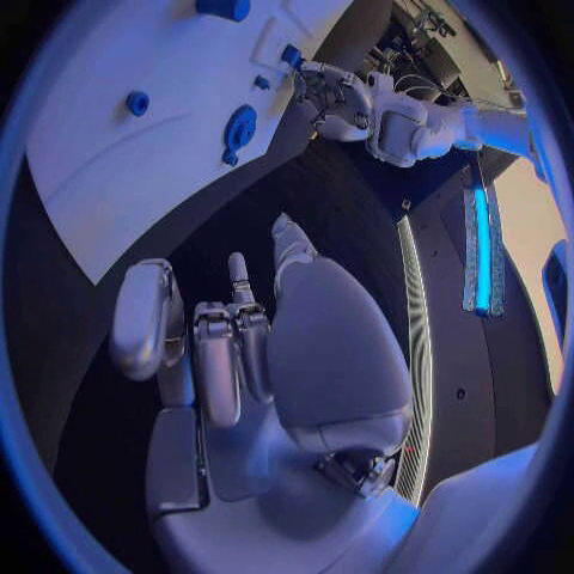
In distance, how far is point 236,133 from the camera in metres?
0.18

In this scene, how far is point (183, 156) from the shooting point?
143 mm

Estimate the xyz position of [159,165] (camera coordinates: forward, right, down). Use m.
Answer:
(0.120, -0.127, -0.100)

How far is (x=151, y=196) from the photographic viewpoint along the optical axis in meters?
0.13

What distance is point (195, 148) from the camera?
0.15 m

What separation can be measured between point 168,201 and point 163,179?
33 mm

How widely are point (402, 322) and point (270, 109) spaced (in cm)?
205.9

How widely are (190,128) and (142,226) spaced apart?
0.11 metres

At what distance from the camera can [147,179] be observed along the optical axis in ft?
0.38

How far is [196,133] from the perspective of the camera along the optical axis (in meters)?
0.14

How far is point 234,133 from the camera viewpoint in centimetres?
18.3

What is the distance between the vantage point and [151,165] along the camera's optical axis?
0.357 feet

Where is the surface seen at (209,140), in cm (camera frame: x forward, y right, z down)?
(16.3, -9.4, -15.1)

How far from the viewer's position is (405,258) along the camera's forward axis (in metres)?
2.16

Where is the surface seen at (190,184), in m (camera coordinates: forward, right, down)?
(0.188, -0.130, -0.115)
